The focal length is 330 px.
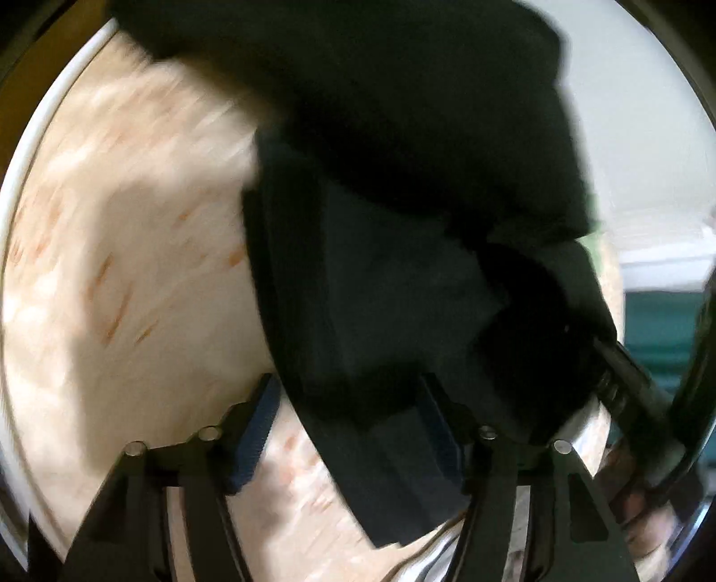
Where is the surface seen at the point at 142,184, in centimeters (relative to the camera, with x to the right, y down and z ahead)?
(-10.1, -6.2, 11.3)

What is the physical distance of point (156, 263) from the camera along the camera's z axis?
11.7 cm

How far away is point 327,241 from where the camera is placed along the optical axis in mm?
125

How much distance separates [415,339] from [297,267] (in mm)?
62

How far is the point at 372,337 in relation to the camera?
13.2 centimetres

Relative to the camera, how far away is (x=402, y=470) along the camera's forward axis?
0.143 m

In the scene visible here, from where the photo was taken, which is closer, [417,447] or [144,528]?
[144,528]

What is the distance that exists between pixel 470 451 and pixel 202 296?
4.72 inches

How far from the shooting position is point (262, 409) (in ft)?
0.299

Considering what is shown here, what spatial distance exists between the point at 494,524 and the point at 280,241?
0.114 metres

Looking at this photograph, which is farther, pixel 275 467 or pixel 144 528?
pixel 275 467

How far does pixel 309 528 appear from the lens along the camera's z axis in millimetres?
143

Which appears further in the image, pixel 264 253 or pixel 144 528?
pixel 264 253

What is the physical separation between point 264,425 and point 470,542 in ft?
0.220

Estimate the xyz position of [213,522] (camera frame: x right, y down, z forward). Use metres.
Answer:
(-0.027, 0.038, 0.045)

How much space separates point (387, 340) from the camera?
0.135 metres

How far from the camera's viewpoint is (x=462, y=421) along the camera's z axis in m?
0.082

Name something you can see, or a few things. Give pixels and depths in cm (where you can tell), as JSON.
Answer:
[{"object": "pale wood-grain table", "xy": [125, 251], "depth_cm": 11.0}, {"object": "dark garment", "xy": [403, 188]}]
